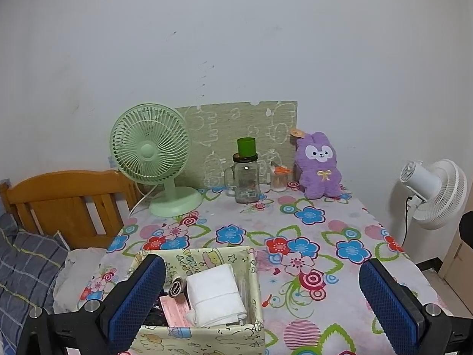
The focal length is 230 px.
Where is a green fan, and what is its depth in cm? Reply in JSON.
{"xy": [150, 152], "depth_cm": 51.1}
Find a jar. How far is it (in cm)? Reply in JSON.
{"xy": [245, 175], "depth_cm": 66.9}
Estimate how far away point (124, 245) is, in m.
0.513
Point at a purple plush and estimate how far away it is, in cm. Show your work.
Location: (317, 165)
Opposite edges: (300, 170), (336, 162)
Size in pixels = √((336 − 300)² + (170 − 162)²) = 37 px
Physical size ≈ 11.9 cm
Depth = focal length × physical size / size in pixels = 230 × 11.9 / 37 = 74.0 cm
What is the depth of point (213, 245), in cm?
52.1
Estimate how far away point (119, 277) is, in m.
0.409
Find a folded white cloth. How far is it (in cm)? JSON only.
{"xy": [215, 294], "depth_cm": 28.1}
